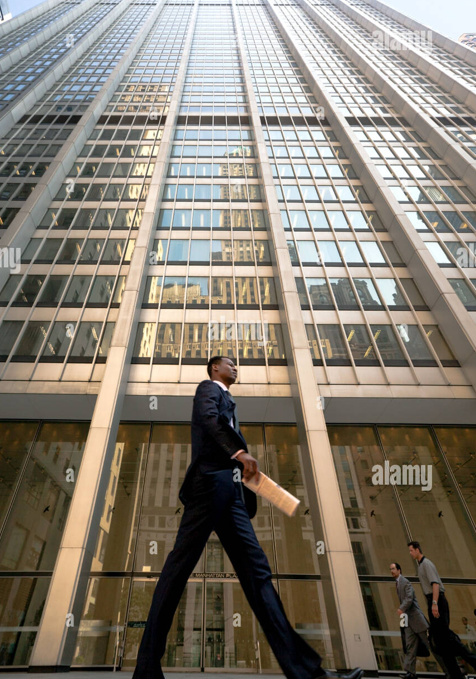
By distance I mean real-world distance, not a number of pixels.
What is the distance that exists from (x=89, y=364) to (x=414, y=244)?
1390 centimetres

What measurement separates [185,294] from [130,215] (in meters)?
6.13

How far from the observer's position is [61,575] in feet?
29.3

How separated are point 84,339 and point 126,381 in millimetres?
2659

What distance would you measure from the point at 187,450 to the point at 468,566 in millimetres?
9380

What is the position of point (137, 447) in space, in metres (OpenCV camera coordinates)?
(-3.50, 3.76, 13.82)

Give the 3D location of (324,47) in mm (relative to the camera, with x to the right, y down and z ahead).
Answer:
(8609, -29056, 41352)

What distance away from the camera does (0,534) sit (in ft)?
37.8

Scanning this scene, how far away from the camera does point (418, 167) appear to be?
22.9 meters

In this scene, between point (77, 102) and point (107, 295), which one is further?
point (77, 102)

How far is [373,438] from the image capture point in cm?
1427

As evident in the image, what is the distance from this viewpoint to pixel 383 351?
14526 mm

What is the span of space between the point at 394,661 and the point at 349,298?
1185cm

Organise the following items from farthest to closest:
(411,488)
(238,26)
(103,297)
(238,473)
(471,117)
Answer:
(238,26)
(471,117)
(103,297)
(411,488)
(238,473)

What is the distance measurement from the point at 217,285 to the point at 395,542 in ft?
37.3

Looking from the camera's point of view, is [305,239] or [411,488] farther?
[305,239]

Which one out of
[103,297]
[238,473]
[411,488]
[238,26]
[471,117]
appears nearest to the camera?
[238,473]

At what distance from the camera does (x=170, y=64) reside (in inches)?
1450

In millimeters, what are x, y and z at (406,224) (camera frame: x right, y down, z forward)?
(7493, -5111, 18110)

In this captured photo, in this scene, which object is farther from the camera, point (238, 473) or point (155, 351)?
point (155, 351)

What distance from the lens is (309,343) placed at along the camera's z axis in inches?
582

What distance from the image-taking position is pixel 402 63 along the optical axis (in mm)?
36251

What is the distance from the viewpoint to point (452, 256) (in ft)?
57.9
